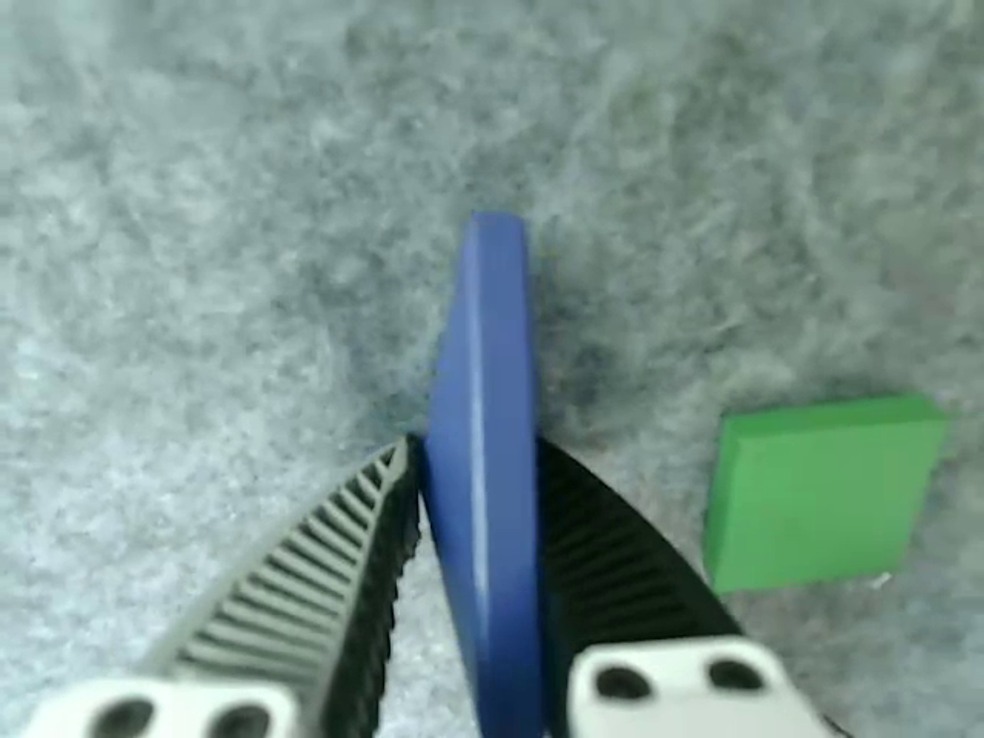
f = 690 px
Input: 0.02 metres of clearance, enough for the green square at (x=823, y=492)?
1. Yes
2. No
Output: 2. No
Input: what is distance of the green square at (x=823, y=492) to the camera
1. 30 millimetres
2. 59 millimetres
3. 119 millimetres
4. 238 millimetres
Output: 3. 119 millimetres
